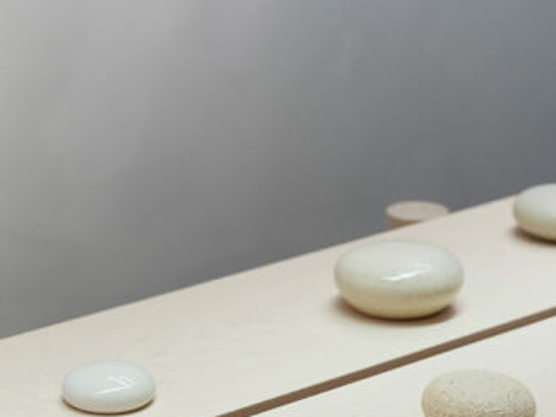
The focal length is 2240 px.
**Which is the closer of the two, the small white pebble near (399, 278) or the point at (32, 178)?
(a) the point at (32, 178)
(b) the small white pebble near (399, 278)**
b

**Measure the point at (32, 178) to the small white pebble near (399, 278), straight line.
(a) 0.13 m
(b) 0.27 m
(c) 0.57 m
(d) 0.06 m**
c

**Which is the more distant of the point at (494, 262) and the point at (195, 42)?
(a) the point at (494, 262)
(b) the point at (195, 42)**
b

**What's the depth of the point at (14, 406) in this frame?
(a) 1.58 m
(b) 2.78 m**
a

**If I drew a straight line from the point at (494, 262) to the point at (14, 406), how long would it be?
(a) 0.22 m
(b) 0.45 m**
b

